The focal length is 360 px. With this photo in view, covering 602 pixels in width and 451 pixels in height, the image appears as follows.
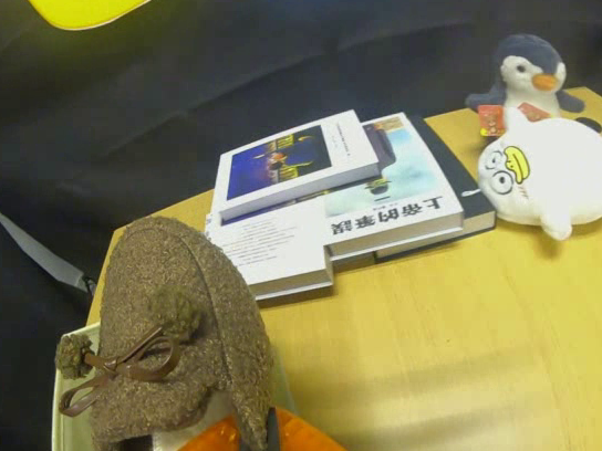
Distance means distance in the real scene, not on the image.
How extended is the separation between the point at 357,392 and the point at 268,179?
1.088 ft

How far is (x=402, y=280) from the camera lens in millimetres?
420

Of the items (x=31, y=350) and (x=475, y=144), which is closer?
(x=475, y=144)

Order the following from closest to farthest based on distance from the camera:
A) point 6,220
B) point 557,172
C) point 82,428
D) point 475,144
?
point 82,428, point 557,172, point 475,144, point 6,220

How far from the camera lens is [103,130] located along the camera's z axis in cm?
65.7

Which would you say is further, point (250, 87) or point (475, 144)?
point (250, 87)

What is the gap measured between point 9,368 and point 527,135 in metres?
1.132

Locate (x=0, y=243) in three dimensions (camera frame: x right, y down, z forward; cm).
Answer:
(-77.4, 2.3, 70.9)

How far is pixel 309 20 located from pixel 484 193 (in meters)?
0.454

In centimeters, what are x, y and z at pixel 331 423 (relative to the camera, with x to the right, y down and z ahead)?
(3.8, 23.4, 32.5)

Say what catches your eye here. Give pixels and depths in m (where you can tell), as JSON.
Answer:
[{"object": "grey penguin plush", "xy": [528, 75], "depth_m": 0.367}, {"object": "wooden table", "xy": [538, 392], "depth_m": 0.269}, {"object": "white plush toy", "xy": [551, 172], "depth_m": 0.339}, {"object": "brown fuzzy shoe", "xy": [178, 324]}]

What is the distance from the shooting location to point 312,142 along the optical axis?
0.527 meters

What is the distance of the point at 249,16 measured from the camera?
1.789ft

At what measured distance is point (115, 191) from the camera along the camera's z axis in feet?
2.517

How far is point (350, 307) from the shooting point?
1.377 feet

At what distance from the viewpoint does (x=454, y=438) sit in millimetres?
275

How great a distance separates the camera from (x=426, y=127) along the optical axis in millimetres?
556

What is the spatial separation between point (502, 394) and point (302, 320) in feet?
0.843
